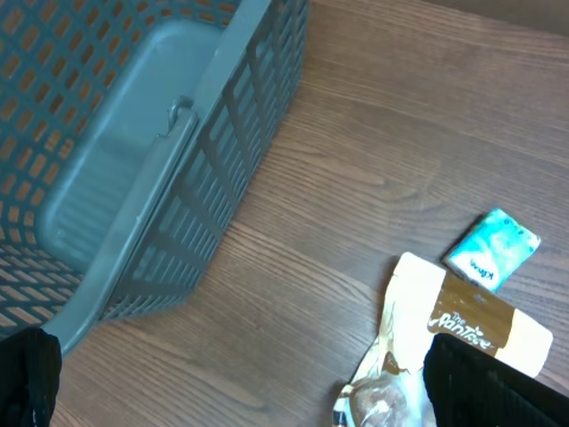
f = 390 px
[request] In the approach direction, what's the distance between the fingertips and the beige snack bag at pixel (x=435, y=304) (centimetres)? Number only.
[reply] 21.5
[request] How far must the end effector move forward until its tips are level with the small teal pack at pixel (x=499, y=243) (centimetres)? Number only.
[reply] 25.6
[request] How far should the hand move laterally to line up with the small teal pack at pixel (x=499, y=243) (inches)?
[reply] right 10.2
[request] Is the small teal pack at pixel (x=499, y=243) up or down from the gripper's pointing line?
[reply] down
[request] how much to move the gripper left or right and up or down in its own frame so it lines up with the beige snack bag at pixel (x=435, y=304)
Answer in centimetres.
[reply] right 18.5, then down 16.1
